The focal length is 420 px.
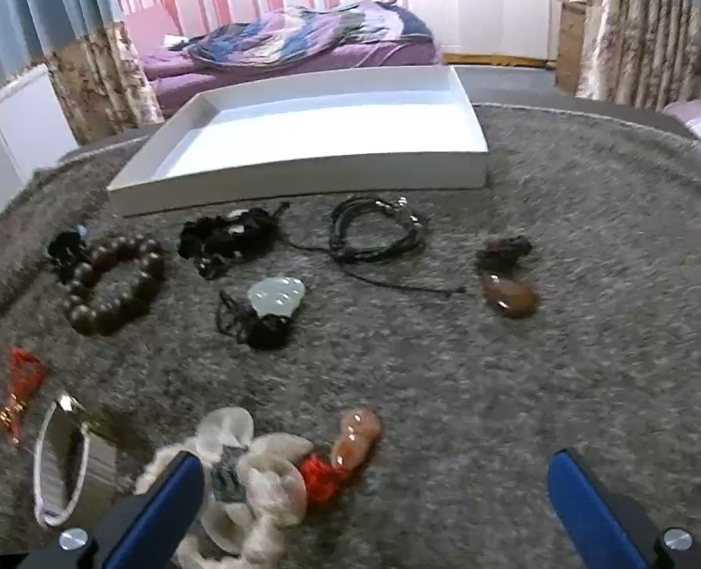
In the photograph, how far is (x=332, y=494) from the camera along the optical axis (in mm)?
157

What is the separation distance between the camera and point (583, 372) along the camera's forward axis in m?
0.19

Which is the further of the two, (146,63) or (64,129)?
(146,63)

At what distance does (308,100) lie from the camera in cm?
49.0

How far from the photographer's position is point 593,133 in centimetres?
38.0

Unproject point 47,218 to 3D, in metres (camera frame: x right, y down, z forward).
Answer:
(-0.366, -0.091, 0.402)

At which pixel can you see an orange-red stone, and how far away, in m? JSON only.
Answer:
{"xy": [356, 434], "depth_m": 0.177}

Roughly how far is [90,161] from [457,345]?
0.56 meters

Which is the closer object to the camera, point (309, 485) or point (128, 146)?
point (309, 485)

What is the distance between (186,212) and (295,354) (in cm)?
19.5

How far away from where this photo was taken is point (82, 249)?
0.998 ft

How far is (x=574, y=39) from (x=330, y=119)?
2.83m

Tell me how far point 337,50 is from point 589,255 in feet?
6.87

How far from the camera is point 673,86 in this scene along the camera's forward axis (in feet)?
3.90

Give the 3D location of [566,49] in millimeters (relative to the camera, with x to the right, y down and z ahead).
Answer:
(1539, -1796, 2421)

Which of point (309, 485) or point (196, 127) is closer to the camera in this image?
point (309, 485)

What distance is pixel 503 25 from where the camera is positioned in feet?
9.51

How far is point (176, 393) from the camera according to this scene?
209 millimetres
